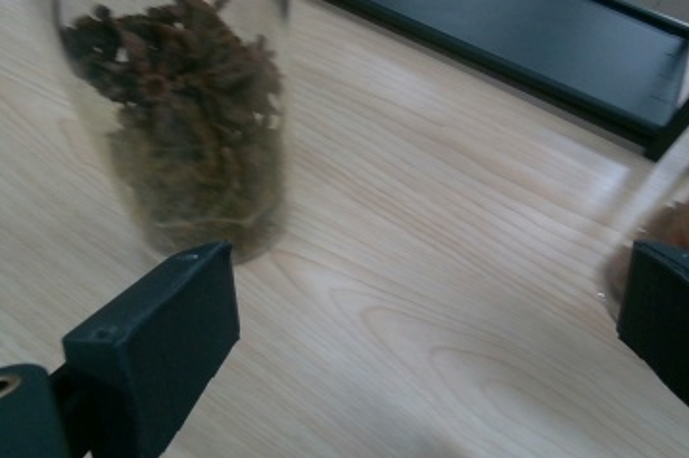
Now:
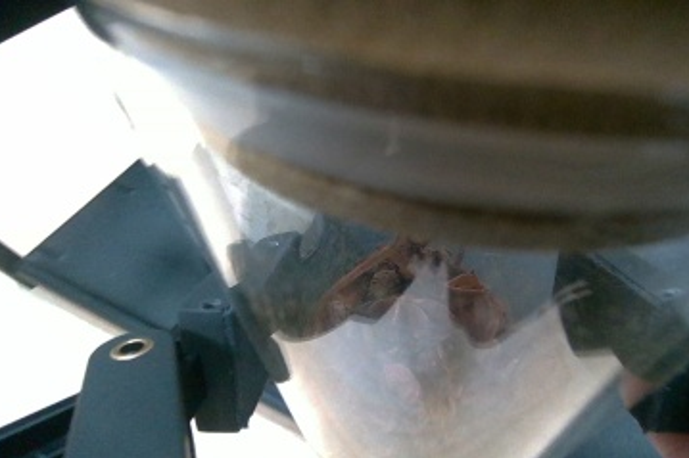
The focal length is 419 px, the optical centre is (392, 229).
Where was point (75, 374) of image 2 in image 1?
out of view
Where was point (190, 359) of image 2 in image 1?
on the gripper
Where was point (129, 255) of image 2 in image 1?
out of view
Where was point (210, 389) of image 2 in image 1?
on the gripper
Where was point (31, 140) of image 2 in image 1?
out of view
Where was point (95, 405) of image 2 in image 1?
on the gripper
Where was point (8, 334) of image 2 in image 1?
out of view
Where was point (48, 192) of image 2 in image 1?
out of view
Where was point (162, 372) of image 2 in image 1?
on the gripper
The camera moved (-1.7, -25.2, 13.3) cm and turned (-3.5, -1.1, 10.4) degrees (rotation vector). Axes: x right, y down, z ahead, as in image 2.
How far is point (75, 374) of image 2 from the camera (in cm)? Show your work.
Match in image 1: out of view, so can't triangulate
Depth by eye ≈ 17.8 cm
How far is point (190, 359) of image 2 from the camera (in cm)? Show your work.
Match in image 1: it moves with the camera, so can't triangulate
Depth by eye ≈ 7.0 cm
